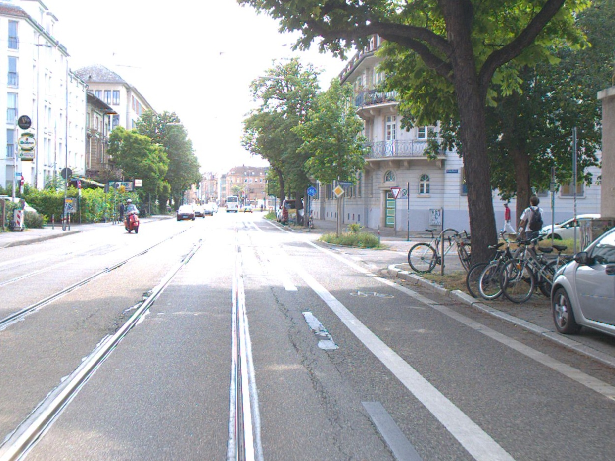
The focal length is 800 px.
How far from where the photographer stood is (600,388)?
292 inches

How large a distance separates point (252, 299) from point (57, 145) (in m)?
64.8

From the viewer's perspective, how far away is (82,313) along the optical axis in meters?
11.1

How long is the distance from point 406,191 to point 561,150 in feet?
61.1

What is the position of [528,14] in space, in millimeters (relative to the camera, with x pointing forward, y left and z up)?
(17428, -4735, 4434)

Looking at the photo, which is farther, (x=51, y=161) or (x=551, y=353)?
(x=51, y=161)

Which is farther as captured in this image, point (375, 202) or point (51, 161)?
point (51, 161)

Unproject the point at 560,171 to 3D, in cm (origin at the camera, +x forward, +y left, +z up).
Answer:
(3218, -995, 221)

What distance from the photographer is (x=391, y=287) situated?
16.1 m

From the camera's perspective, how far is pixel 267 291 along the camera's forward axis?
1460 centimetres

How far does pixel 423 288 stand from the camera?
16229 millimetres

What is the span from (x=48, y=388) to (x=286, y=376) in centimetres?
209

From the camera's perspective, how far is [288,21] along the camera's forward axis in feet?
60.4

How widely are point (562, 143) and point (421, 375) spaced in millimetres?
24858

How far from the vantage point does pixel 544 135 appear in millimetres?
31266

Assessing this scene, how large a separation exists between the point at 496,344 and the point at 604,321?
1.23 metres

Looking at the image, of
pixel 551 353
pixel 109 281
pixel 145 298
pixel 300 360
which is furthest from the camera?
pixel 109 281

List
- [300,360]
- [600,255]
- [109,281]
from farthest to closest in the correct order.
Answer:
[109,281]
[600,255]
[300,360]

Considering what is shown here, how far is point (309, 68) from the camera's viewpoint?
201 ft

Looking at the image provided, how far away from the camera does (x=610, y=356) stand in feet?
29.3

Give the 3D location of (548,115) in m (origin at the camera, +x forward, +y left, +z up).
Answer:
(33.35, -9.83, 4.49)

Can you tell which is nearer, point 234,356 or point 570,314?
point 234,356

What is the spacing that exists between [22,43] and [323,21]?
47.6 metres
